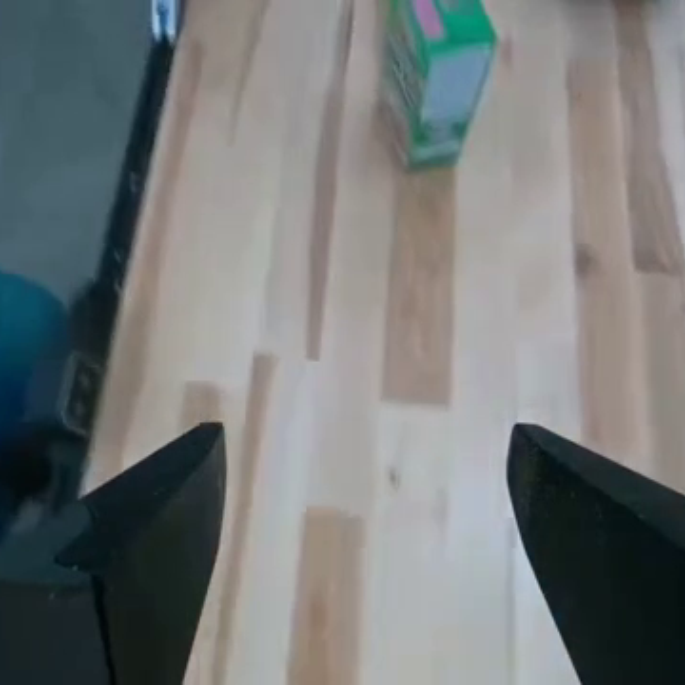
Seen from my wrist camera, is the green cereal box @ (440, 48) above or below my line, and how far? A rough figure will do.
Up: 0.09 m.
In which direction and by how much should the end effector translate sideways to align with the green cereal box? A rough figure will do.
Right: 0.06 m.
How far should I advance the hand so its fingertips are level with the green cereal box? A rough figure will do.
0.30 m.
